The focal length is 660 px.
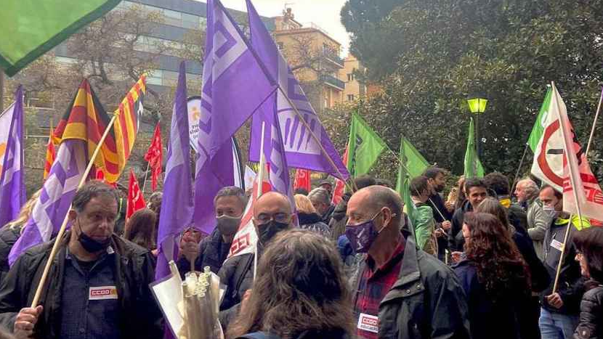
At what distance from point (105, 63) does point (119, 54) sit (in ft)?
10.3

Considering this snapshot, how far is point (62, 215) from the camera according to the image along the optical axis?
177 inches

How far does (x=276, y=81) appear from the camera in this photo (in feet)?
17.1

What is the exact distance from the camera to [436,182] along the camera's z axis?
8.30 m

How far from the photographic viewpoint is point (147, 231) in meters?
4.98

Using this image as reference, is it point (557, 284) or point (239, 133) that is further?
point (239, 133)

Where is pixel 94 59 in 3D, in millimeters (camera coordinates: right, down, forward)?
(-9224, -4893, 29785)

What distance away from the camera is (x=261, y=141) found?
5547 millimetres

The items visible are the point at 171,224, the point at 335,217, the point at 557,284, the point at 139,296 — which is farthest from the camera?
the point at 335,217

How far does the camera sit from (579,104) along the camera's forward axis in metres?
16.6

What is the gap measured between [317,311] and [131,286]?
68.9 inches

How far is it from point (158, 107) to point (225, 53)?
25.1 m

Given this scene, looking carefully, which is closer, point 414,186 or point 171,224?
point 171,224

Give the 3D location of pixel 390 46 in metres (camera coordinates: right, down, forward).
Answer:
(4.89, -6.74, 36.44)

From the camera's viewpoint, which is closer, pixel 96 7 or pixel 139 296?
pixel 96 7

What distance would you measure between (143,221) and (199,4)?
7225cm

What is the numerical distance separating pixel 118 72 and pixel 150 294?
32.0 m

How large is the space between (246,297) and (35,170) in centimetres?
3554

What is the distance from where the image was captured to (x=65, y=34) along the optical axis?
2.58 metres

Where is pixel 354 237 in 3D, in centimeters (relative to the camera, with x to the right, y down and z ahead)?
(26, 33, 316)

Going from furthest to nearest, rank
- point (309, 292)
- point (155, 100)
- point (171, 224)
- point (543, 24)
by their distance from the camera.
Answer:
point (155, 100) > point (543, 24) > point (171, 224) > point (309, 292)

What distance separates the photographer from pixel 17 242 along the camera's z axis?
4404 millimetres

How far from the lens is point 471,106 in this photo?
49.6ft
